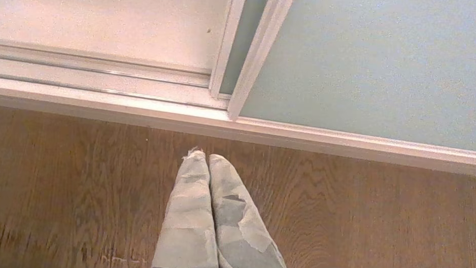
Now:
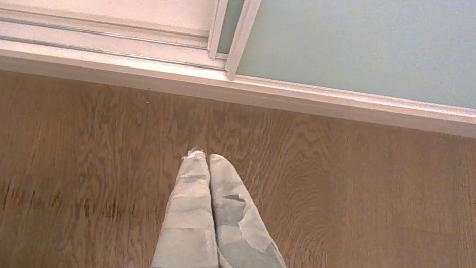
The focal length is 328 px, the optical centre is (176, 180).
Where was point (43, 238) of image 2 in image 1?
out of view
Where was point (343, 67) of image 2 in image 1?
[350, 113]
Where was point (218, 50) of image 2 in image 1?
[221, 90]
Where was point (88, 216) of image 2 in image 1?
[85, 261]
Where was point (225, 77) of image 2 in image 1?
[227, 118]
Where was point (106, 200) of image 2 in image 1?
[104, 243]
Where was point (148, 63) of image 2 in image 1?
[148, 102]
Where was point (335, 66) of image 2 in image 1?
[341, 112]
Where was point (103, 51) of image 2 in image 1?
[101, 90]
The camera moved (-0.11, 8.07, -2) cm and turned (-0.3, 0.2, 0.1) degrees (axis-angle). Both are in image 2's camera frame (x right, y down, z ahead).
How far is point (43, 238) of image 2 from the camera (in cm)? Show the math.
Match in image 1: out of view, so can't triangulate
Estimated depth ≈ 63.6 cm
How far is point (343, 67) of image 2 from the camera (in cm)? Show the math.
Match in image 1: (350, 113)
Lens distortion: small
Without the rotation = (350, 113) rotated by (0.3, -0.2, -0.1) degrees = (349, 111)
Shift in y = 111 − 67 = 44 px
Pixels from centre = 111 − 180 = -69 px
Depth = (focal length × move down − pixels from centre × move ahead) ÷ shift = (328 × 8.07 − (-69) × (-2)) ÷ 44 = (2646.96 − 138) ÷ 44 = 2508.96 ÷ 44 = 57.0 cm
